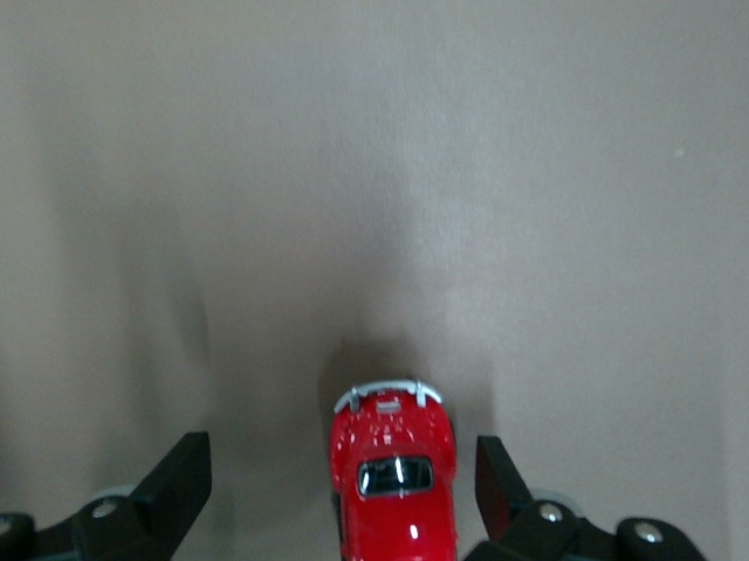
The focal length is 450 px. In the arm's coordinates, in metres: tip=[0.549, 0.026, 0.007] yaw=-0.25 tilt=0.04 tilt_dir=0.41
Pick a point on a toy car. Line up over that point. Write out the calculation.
Toy car: at (393, 475)
Spot straight below the gripper: (347, 446)
Gap right in the image ≈ 0.015 m
Gap up in the image ≈ 0.003 m
Image right, in the arm's axes = (cos(yaw), sin(yaw)) = (cos(-0.25), sin(-0.25)) = (0.969, -0.247)
Image up, in the arm's axes = (-sin(yaw), cos(yaw)) = (0.247, 0.969)
Move = gap right · image right + gap up · image up = 0.015 · (0.969, -0.247) + 0.003 · (0.247, 0.969) = (0.015, -0.001) m
Target = tip + move = (0.549, 0.026) + (0.015, -0.001) = (0.564, 0.025) m
Length of the move = √(0.015² + (-0.001)²) = 0.015 m
Lined up to begin with (within 0.02 m)? 0.015 < 0.02, so yes
